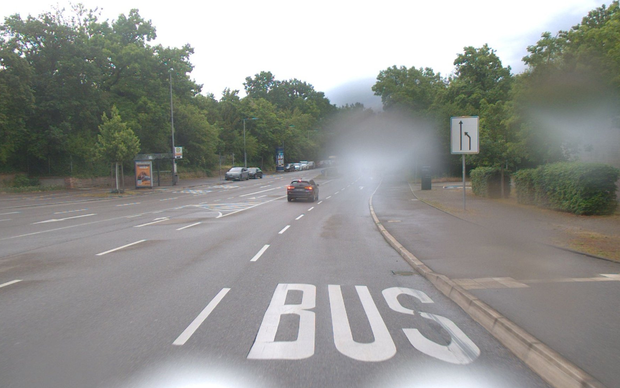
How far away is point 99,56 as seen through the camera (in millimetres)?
50935

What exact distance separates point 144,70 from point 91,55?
4.96m

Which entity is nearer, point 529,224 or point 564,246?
point 564,246

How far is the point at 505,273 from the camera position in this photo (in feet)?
29.5

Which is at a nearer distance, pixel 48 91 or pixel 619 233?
pixel 619 233

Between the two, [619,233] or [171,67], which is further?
[171,67]

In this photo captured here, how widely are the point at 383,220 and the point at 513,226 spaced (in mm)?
5869

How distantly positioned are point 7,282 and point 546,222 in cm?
1580

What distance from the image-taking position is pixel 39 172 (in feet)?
154

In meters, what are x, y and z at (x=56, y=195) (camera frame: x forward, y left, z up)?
(38.40, 16.99, -0.09)

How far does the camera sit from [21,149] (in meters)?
46.3

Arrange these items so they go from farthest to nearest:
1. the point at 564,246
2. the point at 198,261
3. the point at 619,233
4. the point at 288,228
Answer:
the point at 288,228
the point at 619,233
the point at 564,246
the point at 198,261

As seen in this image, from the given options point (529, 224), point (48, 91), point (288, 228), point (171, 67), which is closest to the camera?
point (529, 224)

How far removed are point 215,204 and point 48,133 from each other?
19.2 metres

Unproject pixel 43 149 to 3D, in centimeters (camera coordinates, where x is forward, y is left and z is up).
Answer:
(4569, 2125, 337)

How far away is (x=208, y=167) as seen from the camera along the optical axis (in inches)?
3022

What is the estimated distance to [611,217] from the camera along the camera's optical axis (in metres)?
18.8

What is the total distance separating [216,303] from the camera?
24.6 ft

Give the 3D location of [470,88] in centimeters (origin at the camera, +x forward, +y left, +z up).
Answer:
(6845, -1940, 1222)

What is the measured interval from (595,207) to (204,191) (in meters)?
34.3

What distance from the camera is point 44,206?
28.9 meters

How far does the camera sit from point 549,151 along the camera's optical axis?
25.0 m

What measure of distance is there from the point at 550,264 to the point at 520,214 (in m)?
13.7
